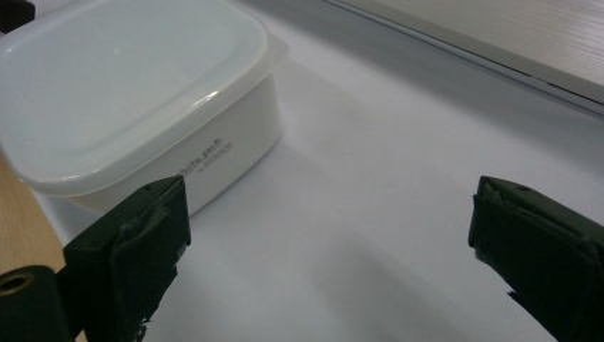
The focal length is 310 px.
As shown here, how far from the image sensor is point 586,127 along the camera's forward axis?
0.541 ft

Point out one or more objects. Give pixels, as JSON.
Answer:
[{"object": "container", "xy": [134, 91]}]

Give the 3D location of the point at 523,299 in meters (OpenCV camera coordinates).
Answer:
(0.054, 0.031, 0.074)

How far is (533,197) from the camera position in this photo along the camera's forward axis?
76 millimetres

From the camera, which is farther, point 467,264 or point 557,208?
point 467,264

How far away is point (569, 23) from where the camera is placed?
188 millimetres

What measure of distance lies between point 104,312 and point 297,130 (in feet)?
0.467

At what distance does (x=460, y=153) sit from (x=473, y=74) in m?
0.063

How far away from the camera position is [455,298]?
0.128 meters

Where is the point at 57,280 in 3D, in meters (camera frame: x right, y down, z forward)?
(-0.046, 0.021, 0.058)

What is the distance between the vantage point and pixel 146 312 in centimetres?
6.9

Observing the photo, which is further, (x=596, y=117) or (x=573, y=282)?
(x=596, y=117)

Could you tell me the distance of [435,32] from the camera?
0.669 ft

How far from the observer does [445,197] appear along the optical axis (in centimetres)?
15.3

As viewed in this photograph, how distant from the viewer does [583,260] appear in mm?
60

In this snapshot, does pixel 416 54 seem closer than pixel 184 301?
No

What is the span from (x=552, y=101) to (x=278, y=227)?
171 millimetres

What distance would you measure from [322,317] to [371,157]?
8.6 cm
